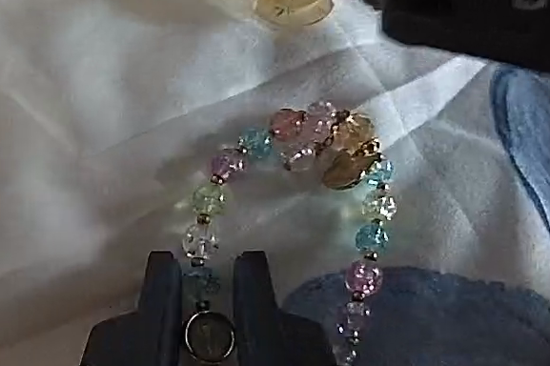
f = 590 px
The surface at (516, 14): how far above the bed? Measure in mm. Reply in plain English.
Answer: Its height is 81 mm.
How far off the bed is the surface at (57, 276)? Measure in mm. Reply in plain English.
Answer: Its height is 0 mm.
